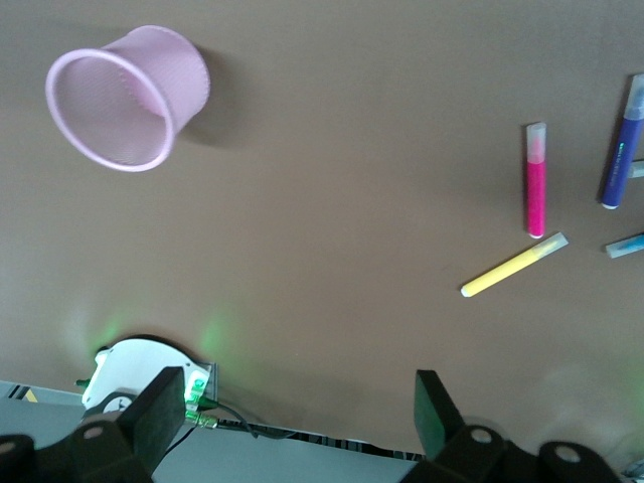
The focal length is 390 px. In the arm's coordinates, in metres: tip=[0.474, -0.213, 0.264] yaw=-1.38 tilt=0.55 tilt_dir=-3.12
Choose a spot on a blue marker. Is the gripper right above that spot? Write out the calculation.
Blue marker: at (614, 186)
Where the gripper would land: (339, 144)
Error right in the picture ~ 0.270 m
Error up in the picture ~ -0.037 m
Picture right, in the arm's axes = (cos(yaw), sin(yaw)) = (cos(-1.38), sin(-1.38)) = (0.190, -0.982)
Picture up, in the arm's axes = (-sin(yaw), cos(yaw)) = (0.982, 0.190)
Move = error right * picture right + error up * picture up = 0.270 * (0.190, -0.982) + (-0.037) * (0.982, 0.190) = (0.015, -0.272) m
New position = tip + move = (0.474, -0.213) + (0.015, -0.272) = (0.489, -0.485) m
Length of the move = sqrt(0.015**2 + (-0.272)**2) = 0.272 m
Lined up (within 0.02 m)? 0.272 >= 0.02, so no
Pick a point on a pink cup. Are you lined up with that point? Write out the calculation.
Pink cup: at (122, 100)
Where the gripper would land: (339, 144)
Error right in the picture ~ -0.195 m
Error up in the picture ~ 0.050 m
Picture right, in the arm's axes = (cos(yaw), sin(yaw)) = (cos(-1.38), sin(-1.38)) = (0.190, -0.982)
Picture up, in the arm's axes = (-sin(yaw), cos(yaw)) = (0.982, 0.190)
Move = error right * picture right + error up * picture up = -0.195 * (0.190, -0.982) + 0.050 * (0.982, 0.190) = (0.012, 0.201) m
New position = tip + move = (0.474, -0.213) + (0.012, 0.201) = (0.486, -0.012) m
Length of the move = sqrt(0.012**2 + 0.201**2) = 0.201 m
Lined up (within 0.02 m)? 0.201 >= 0.02, so no
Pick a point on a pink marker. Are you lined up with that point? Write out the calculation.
Pink marker: at (535, 130)
Where the gripper would land: (339, 144)
Error right in the picture ~ 0.179 m
Error up in the picture ~ 0.019 m
Picture right, in the arm's axes = (cos(yaw), sin(yaw)) = (cos(-1.38), sin(-1.38)) = (0.190, -0.982)
Picture up, in the arm's axes = (-sin(yaw), cos(yaw)) = (0.982, 0.190)
Move = error right * picture right + error up * picture up = 0.179 * (0.190, -0.982) + 0.019 * (0.982, 0.190) = (0.053, -0.172) m
New position = tip + move = (0.474, -0.213) + (0.053, -0.172) = (0.527, -0.385) m
Length of the move = sqrt(0.053**2 + (-0.172)**2) = 0.180 m
Lined up (within 0.02 m)? 0.180 >= 0.02, so no
